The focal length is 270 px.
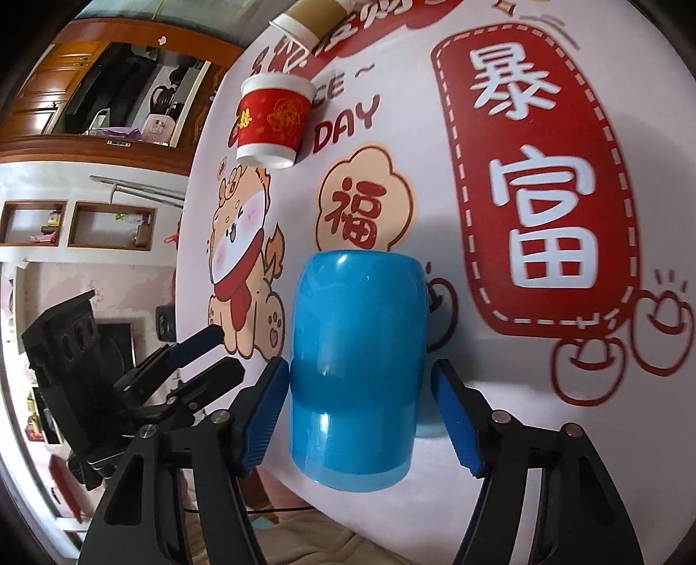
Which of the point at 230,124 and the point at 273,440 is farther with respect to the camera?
the point at 230,124

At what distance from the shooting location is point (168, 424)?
0.104m

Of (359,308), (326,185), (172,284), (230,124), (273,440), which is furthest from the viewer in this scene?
(172,284)

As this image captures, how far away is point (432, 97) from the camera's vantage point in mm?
132

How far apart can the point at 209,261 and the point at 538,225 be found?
408mm

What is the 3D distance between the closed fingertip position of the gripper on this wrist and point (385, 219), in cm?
9.0

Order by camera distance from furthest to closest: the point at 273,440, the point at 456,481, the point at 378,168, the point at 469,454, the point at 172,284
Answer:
the point at 172,284 > the point at 273,440 > the point at 378,168 > the point at 456,481 > the point at 469,454

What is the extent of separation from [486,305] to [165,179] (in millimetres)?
1659

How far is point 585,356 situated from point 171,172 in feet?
5.328

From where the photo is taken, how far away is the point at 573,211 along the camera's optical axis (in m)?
0.089

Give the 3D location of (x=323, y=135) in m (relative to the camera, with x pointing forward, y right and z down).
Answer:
(0.196, -0.031, -0.139)

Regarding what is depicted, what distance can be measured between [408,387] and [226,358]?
0.108m

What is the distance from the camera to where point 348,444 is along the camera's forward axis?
96 millimetres

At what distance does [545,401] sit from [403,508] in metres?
0.123

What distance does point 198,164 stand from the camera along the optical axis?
485 millimetres

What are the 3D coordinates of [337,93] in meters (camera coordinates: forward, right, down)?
(0.188, -0.021, -0.184)

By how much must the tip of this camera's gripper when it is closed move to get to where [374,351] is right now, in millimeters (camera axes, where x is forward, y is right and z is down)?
(-31, 4, -17)

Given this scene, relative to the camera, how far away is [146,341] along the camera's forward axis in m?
1.307

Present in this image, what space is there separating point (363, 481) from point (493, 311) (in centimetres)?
9.8

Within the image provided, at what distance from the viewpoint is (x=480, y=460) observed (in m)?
0.062

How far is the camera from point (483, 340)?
0.119m

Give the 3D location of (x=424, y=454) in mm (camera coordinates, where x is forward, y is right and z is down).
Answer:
(137, 38, 94)

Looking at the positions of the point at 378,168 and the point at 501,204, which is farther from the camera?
the point at 378,168

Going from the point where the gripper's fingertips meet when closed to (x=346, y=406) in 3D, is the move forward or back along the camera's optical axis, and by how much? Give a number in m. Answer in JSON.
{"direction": "back", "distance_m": 0.031}

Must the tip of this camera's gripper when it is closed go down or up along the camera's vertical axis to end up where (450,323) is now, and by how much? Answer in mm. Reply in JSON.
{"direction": "up", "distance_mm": 24}

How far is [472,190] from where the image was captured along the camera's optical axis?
0.122 m
